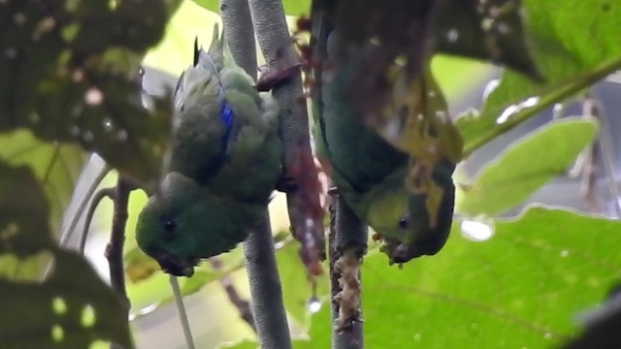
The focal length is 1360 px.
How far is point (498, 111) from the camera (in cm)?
58.4
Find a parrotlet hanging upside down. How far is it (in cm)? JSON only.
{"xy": [212, 164], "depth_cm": 63.2}
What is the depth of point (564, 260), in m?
0.591
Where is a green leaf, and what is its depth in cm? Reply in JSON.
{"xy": [526, 167], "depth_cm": 65.5}
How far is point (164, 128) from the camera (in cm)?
43.9
